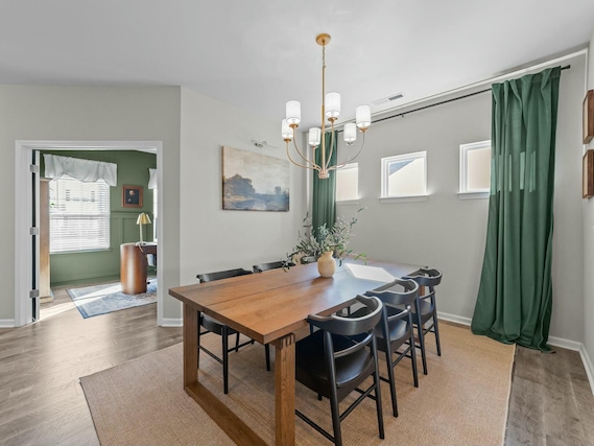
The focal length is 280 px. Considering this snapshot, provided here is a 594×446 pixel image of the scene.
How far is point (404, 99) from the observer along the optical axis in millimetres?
3510

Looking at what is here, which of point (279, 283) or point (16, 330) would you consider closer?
point (279, 283)

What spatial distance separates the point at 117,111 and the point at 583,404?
15.9 feet

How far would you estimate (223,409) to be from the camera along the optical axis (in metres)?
1.77

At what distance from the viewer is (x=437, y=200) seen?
3475 mm

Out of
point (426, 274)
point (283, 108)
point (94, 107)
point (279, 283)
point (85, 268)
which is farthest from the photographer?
point (85, 268)

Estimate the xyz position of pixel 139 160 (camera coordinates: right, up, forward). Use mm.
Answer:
(-3342, 1323, 5847)

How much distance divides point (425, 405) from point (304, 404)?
0.80m

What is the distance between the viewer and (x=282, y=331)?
1.33 meters

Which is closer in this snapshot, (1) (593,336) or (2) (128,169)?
(1) (593,336)

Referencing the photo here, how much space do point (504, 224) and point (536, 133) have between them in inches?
35.8

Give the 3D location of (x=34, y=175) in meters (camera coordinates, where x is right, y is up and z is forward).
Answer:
(-3.09, 0.55, 3.22)

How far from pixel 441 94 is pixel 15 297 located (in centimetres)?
542

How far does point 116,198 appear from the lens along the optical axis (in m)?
5.57

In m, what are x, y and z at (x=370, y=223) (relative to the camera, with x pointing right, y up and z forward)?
(1.05, 0.00, 4.07)

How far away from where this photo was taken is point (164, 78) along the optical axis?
300 cm

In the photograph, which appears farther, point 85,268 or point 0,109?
point 85,268

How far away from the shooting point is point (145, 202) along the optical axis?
5954 millimetres

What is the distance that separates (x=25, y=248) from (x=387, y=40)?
4.30m

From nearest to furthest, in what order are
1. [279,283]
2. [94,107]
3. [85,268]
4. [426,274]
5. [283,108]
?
[279,283], [426,274], [94,107], [283,108], [85,268]

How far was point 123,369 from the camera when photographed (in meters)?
2.27

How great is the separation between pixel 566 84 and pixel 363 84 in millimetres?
1849

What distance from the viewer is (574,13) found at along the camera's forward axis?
6.90 feet
